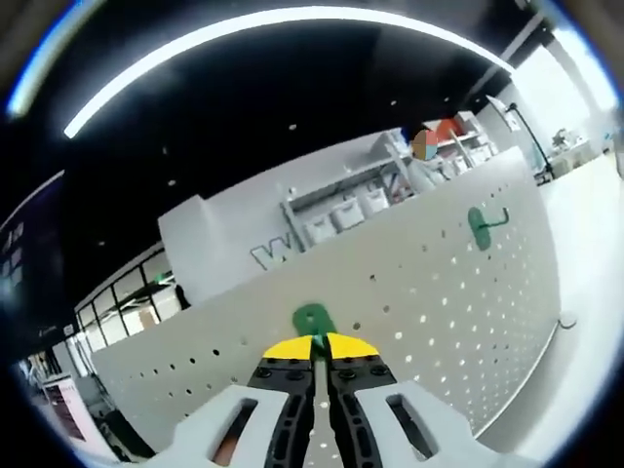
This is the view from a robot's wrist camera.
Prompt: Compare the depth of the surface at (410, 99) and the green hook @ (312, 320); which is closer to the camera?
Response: the green hook @ (312, 320)

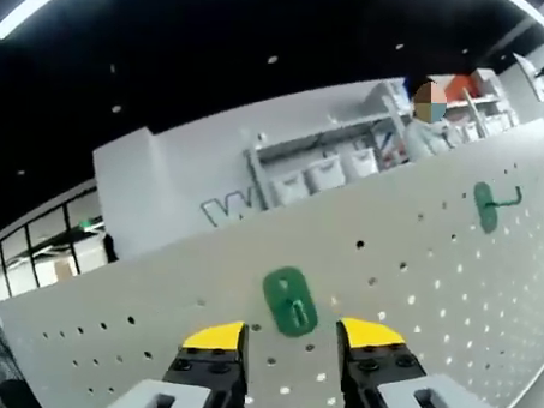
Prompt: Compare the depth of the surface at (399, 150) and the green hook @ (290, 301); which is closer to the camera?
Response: the green hook @ (290, 301)

